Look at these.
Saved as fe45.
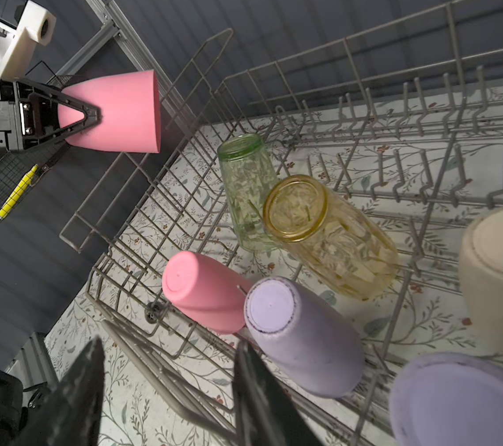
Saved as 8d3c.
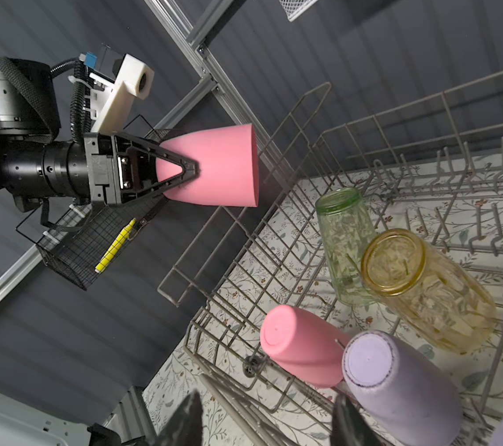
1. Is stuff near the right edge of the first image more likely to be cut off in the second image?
Yes
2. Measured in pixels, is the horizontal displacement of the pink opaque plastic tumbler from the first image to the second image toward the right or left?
Right
